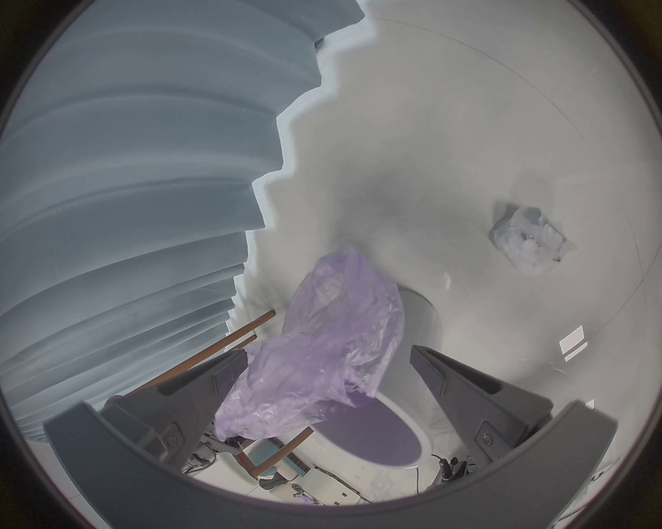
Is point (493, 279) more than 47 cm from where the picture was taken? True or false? false
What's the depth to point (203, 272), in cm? around 50.9 cm
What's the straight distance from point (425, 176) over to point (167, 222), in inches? around 19.8 in
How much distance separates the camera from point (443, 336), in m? around 0.299 m
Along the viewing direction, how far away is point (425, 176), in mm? around 244 mm
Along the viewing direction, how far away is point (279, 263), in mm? around 545 mm
